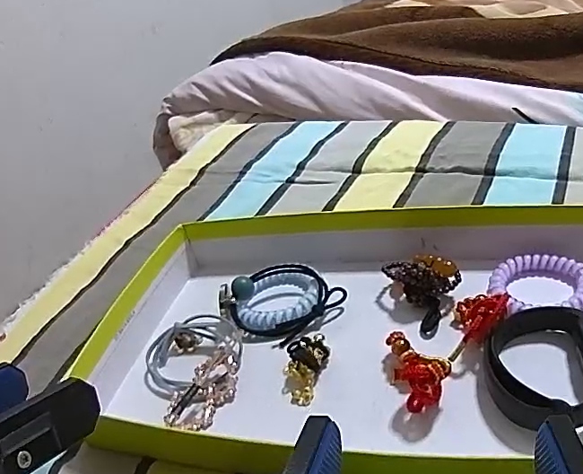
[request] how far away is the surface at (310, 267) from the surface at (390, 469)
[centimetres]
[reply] 14.4
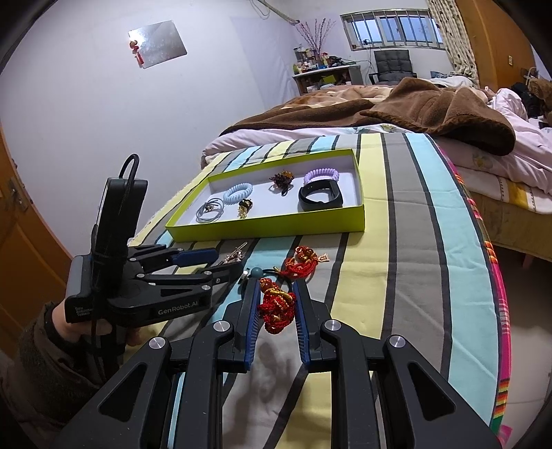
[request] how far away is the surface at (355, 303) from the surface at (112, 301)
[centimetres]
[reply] 18.2
